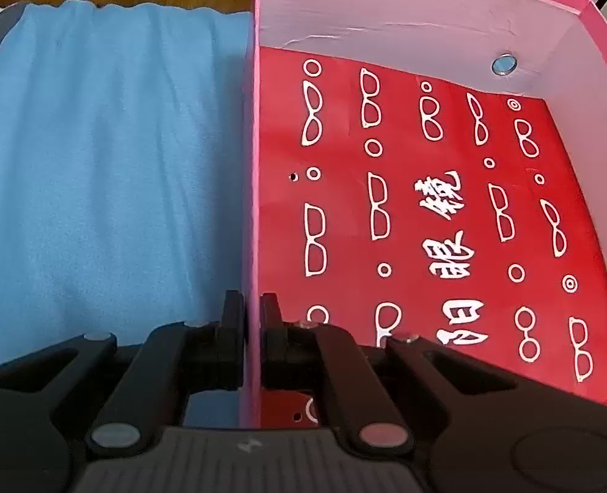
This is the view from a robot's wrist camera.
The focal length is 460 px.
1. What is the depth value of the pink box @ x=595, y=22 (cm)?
That's 20.4 cm.
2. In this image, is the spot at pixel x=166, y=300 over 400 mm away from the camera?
No
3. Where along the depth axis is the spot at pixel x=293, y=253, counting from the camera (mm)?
Looks like 202 mm.
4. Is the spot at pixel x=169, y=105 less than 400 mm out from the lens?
Yes
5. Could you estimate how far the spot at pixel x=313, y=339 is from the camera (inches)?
4.0 in from the camera.
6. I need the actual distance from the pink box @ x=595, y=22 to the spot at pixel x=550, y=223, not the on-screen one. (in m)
0.122 m
